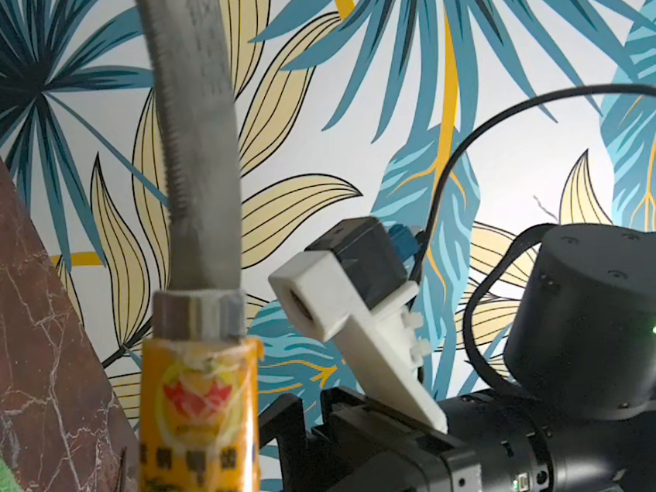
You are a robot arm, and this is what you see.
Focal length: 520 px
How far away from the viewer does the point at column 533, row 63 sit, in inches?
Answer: Its depth is about 24.5 inches.
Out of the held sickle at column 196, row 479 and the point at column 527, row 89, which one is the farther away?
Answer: The farther one is the point at column 527, row 89.
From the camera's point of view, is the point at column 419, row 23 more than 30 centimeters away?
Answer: Yes.
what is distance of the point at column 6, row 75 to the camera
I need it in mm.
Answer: It's roughly 502 millimeters from the lens.
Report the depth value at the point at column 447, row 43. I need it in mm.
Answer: The depth is 599 millimeters.
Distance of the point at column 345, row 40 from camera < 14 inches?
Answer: No.
